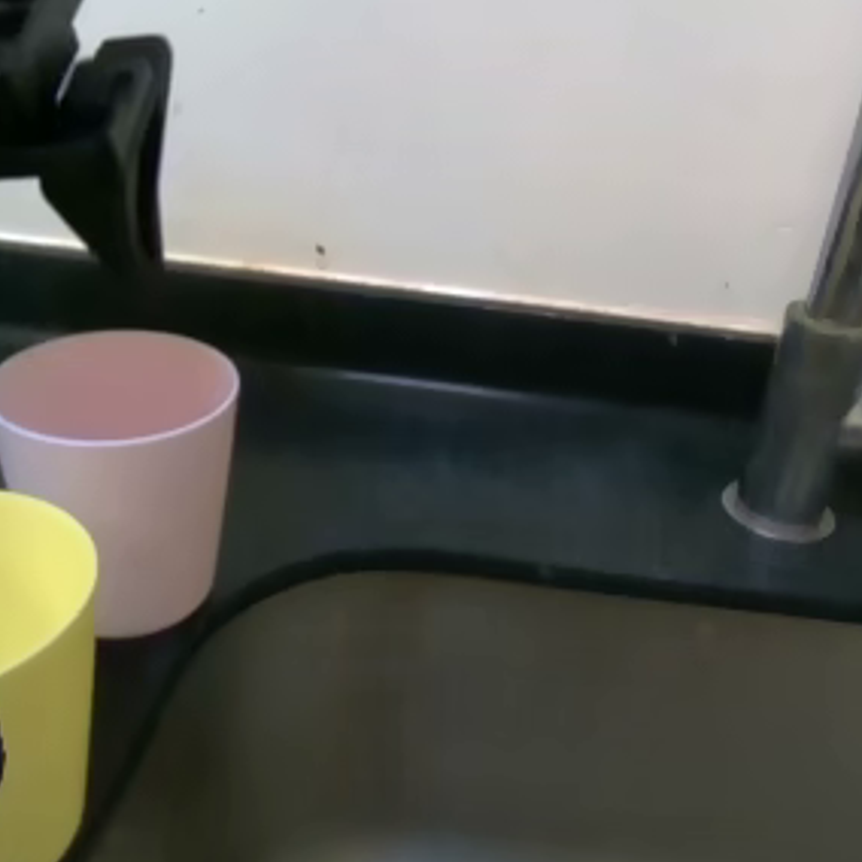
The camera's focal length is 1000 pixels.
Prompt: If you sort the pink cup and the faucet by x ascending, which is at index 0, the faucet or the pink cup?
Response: the pink cup

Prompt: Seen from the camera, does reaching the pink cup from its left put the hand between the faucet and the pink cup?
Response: no

